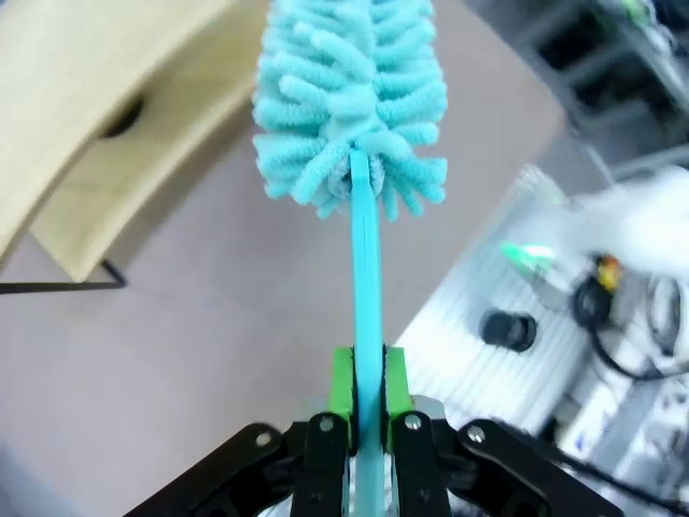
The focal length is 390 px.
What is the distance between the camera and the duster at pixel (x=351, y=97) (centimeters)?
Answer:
13.4 cm
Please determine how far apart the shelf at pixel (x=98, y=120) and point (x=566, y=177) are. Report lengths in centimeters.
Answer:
217.0 cm
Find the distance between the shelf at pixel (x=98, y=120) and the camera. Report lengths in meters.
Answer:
0.207 m
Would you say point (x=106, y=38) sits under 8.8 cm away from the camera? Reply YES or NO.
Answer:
NO
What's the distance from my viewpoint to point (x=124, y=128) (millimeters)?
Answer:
372 mm
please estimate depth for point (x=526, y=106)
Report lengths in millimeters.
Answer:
672 mm
